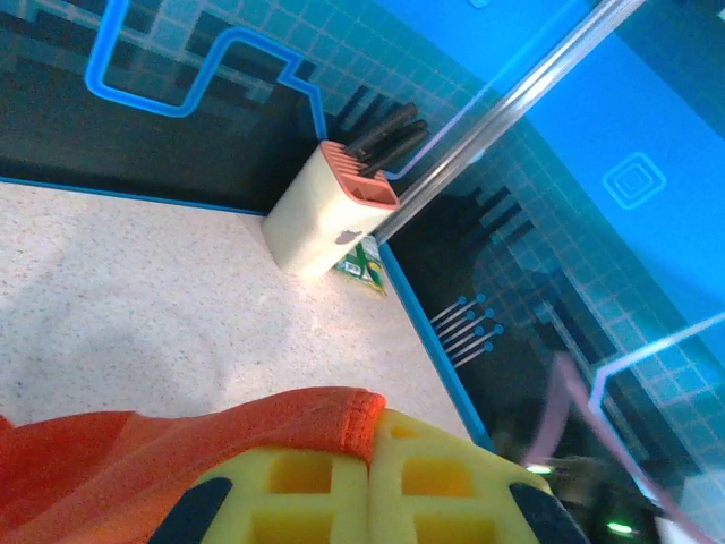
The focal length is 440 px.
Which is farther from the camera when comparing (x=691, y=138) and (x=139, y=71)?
(x=691, y=138)

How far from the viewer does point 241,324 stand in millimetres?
643

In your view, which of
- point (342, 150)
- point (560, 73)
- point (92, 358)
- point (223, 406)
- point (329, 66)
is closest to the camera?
point (92, 358)

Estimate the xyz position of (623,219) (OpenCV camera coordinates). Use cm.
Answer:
(43.6, -8.7, 73.0)

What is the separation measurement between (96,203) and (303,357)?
1.197 feet

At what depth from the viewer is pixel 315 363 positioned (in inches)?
27.23

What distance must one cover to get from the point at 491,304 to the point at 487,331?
56mm

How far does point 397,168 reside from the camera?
90.5 centimetres

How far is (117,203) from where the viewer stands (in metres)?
0.626

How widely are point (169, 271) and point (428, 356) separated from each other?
52.5 cm

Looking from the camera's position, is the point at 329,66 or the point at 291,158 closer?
the point at 329,66

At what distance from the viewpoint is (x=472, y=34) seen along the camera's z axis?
68.7 cm

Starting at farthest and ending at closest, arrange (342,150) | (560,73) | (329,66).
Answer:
(560,73)
(342,150)
(329,66)

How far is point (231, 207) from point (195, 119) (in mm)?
199

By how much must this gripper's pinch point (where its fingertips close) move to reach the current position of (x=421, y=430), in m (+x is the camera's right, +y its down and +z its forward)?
(0.009, -0.006, -0.015)

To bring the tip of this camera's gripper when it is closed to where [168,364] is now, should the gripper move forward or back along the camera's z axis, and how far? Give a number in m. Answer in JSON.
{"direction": "forward", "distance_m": 0.443}

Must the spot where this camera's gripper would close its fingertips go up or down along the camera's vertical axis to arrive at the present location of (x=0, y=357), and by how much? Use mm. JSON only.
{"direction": "down", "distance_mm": 51}

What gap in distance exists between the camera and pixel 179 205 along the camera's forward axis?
70.0 centimetres

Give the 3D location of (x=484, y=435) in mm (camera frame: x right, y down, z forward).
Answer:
(239, 321, 860)

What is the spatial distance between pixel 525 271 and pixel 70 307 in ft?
2.402

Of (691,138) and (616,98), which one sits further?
(616,98)

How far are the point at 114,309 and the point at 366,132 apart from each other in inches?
17.46

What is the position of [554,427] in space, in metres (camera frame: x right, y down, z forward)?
(0.143, 0.117, 0.327)

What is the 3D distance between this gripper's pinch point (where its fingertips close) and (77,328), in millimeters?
515

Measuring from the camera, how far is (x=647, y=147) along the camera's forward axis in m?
0.707

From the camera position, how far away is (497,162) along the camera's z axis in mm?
884

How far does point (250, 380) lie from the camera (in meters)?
0.599
